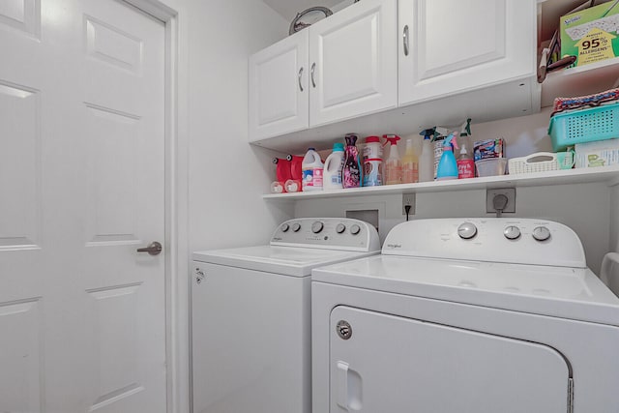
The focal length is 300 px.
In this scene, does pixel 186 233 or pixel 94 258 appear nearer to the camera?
pixel 94 258

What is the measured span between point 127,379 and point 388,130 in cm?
177

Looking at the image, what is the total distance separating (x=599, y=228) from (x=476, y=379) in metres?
0.97

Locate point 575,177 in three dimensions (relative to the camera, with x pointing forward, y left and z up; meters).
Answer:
(1.09, -0.96, 0.10)

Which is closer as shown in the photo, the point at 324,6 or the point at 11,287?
the point at 11,287

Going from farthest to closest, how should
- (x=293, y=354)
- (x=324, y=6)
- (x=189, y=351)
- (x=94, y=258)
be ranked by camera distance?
(x=324, y=6) > (x=189, y=351) > (x=94, y=258) > (x=293, y=354)

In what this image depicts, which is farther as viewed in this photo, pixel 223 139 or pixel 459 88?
pixel 223 139

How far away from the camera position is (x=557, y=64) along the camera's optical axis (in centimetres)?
102

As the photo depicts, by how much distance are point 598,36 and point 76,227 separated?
2.06 meters

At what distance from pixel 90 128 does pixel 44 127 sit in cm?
15

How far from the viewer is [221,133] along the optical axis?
173 centimetres

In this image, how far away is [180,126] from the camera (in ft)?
5.03

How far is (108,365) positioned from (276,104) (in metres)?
1.51

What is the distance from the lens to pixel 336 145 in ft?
5.72

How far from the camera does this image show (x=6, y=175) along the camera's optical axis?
1.10m

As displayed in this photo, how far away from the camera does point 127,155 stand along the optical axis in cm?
142

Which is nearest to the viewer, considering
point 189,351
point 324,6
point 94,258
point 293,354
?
point 293,354

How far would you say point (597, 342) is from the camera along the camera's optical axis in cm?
62

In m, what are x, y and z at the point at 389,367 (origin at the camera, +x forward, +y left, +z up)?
(0.86, -0.23, -0.45)

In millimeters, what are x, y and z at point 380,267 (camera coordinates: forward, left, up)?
(1111, -261, -223)

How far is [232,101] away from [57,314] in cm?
133

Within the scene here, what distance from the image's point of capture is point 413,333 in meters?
0.82

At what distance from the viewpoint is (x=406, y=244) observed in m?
1.42
